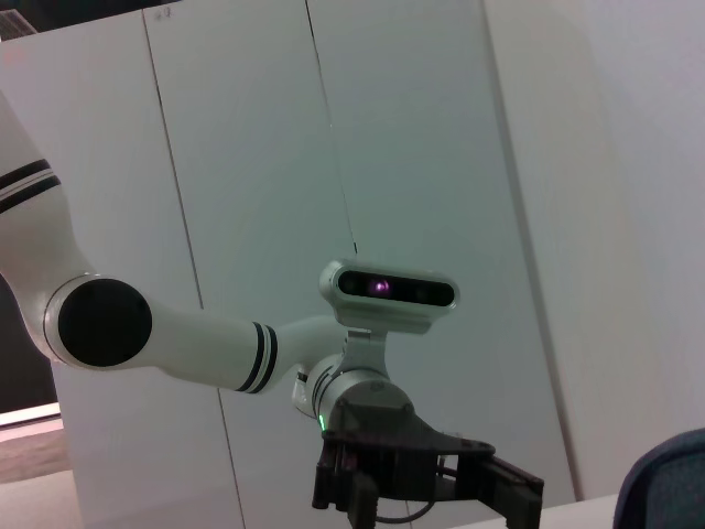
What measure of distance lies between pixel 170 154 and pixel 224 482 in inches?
28.97

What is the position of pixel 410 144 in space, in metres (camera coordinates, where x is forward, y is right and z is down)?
(1.435, 0.108, -0.262)

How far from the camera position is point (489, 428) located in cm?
142.8

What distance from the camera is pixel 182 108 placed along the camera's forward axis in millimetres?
1484

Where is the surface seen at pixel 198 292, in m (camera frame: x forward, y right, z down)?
(1.488, -0.359, 0.058)

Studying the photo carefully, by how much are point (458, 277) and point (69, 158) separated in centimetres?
90.2

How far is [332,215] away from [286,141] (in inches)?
7.49

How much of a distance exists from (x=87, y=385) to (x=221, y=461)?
1.129 ft

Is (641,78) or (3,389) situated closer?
(641,78)

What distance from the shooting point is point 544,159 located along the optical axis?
1231 millimetres

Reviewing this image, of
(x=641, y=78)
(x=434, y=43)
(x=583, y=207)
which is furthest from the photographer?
(x=434, y=43)

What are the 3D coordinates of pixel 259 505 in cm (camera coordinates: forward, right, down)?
(148.1, -22.2, 52.7)

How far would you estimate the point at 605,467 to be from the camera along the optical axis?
4.066 feet

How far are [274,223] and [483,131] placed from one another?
0.491 meters

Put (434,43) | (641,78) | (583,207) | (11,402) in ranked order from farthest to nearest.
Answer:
(11,402) > (434,43) > (583,207) > (641,78)

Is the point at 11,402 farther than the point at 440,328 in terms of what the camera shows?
Yes

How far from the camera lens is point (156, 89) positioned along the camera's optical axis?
149.1 cm

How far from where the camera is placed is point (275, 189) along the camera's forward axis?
1468 mm

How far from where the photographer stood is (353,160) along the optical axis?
1450 mm

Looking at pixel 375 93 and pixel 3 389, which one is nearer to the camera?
pixel 375 93

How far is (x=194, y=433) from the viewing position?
58.66 inches

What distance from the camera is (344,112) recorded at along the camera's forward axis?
1.449m

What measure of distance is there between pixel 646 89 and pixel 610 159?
0.150m
